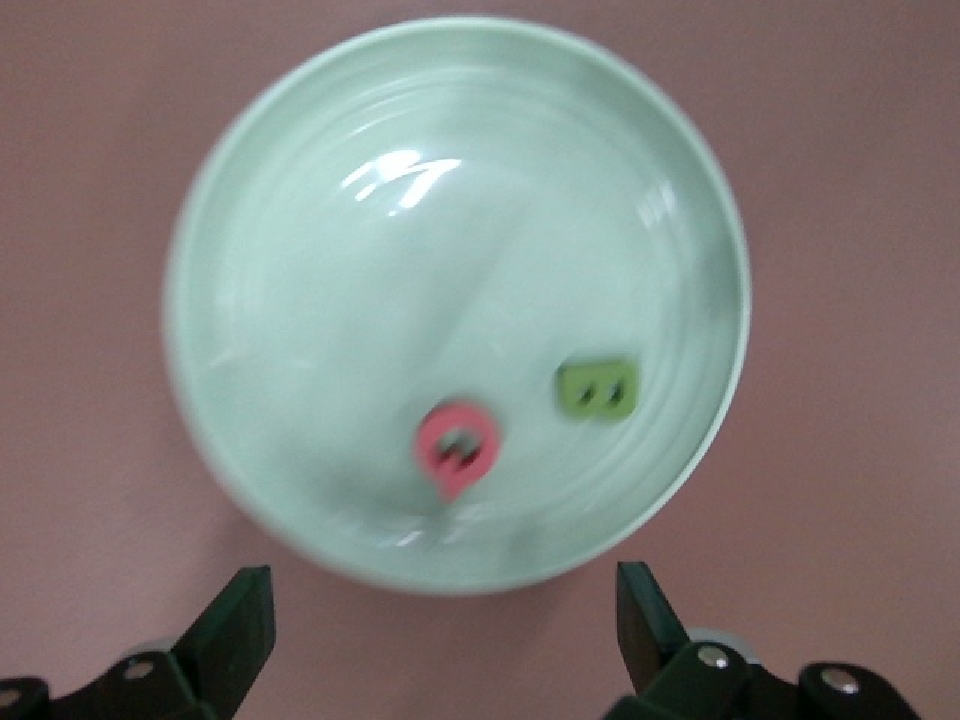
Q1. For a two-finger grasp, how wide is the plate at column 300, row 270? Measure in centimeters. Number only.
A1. 19.7

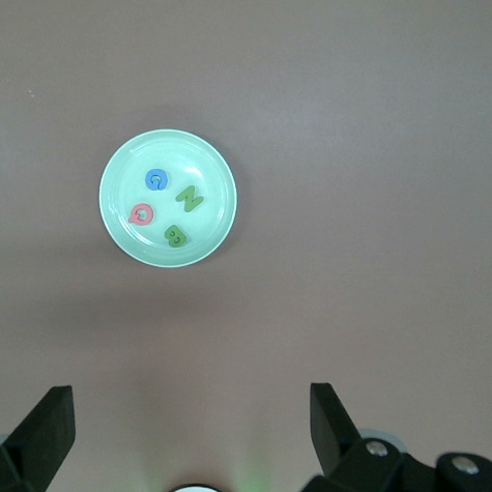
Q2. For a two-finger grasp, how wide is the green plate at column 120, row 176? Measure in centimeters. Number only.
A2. 19.7

